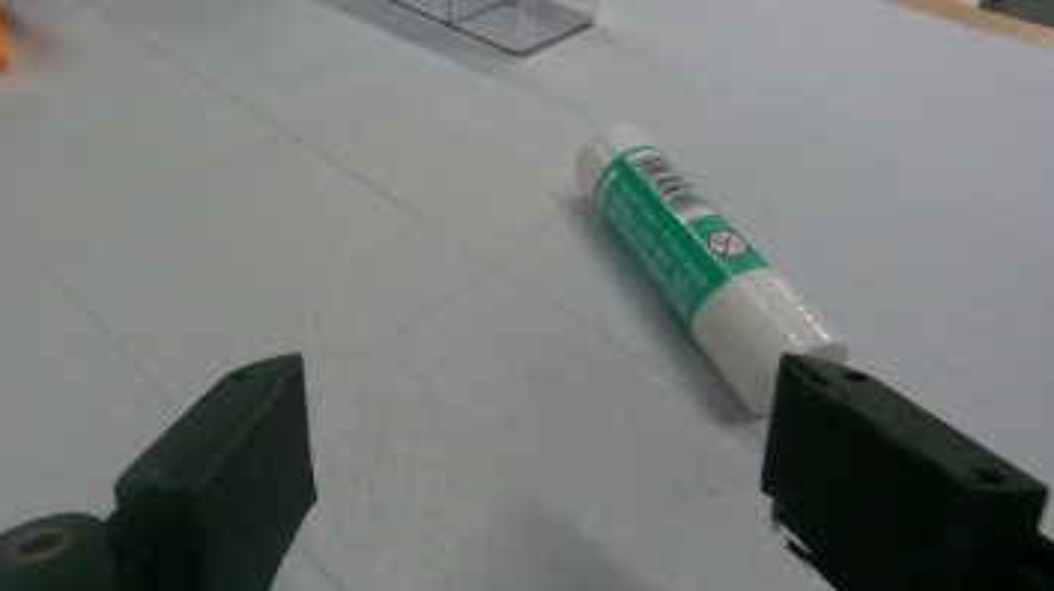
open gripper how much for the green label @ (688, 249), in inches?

0.9 in

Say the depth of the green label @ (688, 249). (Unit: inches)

6.5 in

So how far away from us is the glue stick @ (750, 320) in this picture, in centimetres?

15.0 cm

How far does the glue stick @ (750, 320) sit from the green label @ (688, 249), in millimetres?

26 mm

